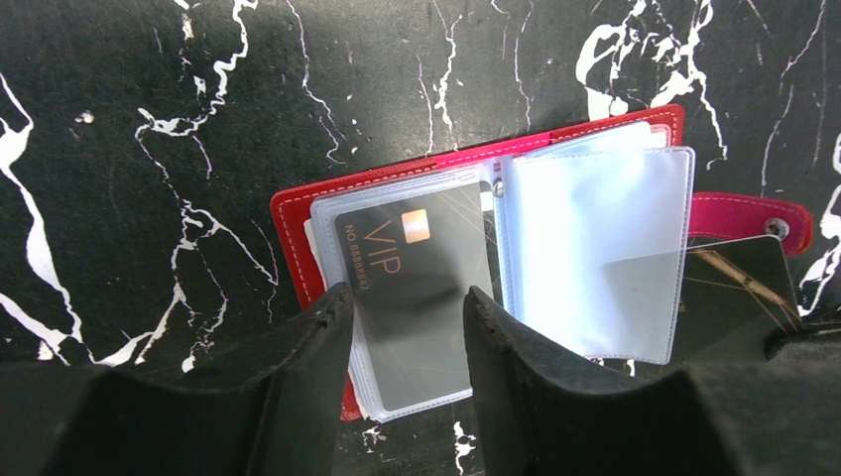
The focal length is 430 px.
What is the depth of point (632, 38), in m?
0.150
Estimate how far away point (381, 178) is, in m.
0.148
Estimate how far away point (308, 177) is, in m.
0.142
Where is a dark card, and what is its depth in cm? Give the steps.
Pixel: (419, 240)
Edges: (359, 314), (497, 280)
Apparent size = √((497 - 359)² + (314 - 280)²) = 142 px
True size ≈ 5.2 cm
Depth = focal length × true size / apparent size = 430 × 5.2 / 142 = 15.7 cm
